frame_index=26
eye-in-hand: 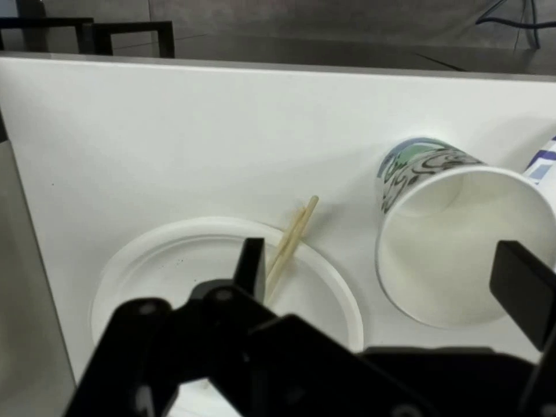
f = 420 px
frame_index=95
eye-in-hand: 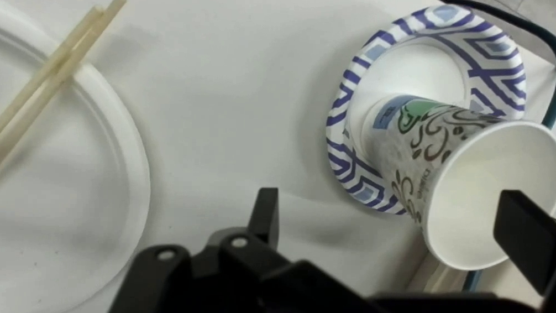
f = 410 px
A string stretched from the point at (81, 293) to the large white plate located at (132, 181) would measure 9 cm.
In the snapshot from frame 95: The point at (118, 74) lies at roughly 26 cm from the camera.
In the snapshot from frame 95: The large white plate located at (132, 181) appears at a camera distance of 27 cm.
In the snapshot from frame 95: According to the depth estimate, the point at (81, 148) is 27 cm from the camera.
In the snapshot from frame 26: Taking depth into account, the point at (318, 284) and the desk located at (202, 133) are 14 cm apart.
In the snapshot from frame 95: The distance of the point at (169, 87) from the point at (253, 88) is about 5 cm.
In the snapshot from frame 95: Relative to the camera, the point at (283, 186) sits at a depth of 31 cm.
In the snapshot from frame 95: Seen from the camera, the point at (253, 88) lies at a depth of 28 cm.
